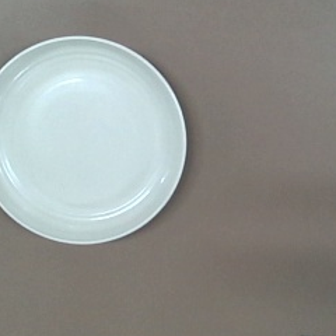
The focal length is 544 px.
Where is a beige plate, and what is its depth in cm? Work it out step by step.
Pixel: (80, 137)
Endpoints: (80, 37), (80, 244)
Apparent span = 244 - 37 = 207 px
Physical span: about 20.1 cm
Distance from the camera = focal length * physical span / apparent span = 544 * 20.1 / 207 = 52.8 cm
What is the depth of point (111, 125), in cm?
52.7
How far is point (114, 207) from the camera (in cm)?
54.1
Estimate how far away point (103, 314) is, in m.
0.565
